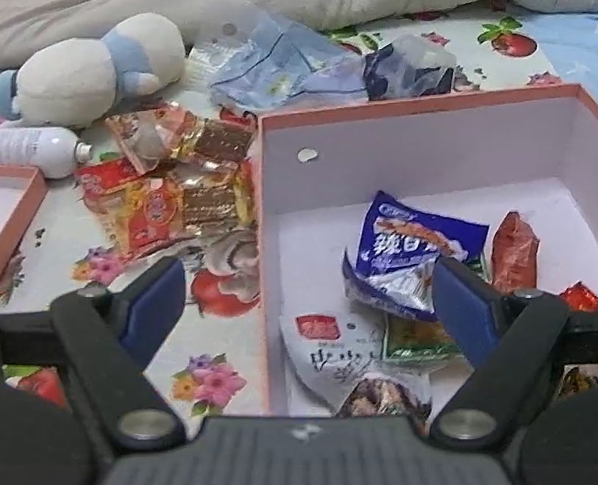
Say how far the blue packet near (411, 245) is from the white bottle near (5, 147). ~463 mm
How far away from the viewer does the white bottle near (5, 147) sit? ~567 mm
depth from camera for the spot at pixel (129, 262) ~510 mm
